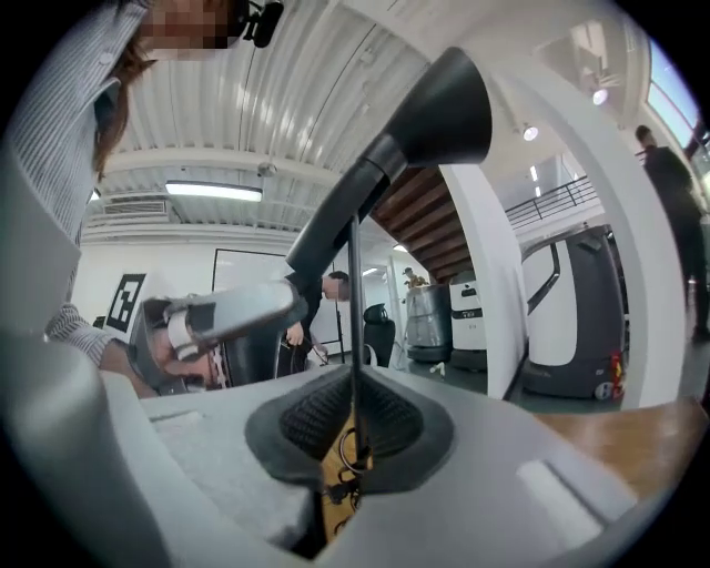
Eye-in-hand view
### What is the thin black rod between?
The two dark gripper fingers

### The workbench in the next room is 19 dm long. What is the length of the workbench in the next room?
The workbench is 19 dm long.

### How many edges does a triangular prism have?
Nine edges

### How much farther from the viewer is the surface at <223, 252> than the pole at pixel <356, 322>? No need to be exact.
1.1 metres

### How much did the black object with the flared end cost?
The photo doesn't show what it cost.

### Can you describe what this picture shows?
A fisheye view of a bright indoor workspace, with a black object with a flared end and a thin rod in front of the gripper, and people and large wheeled machines in the background.

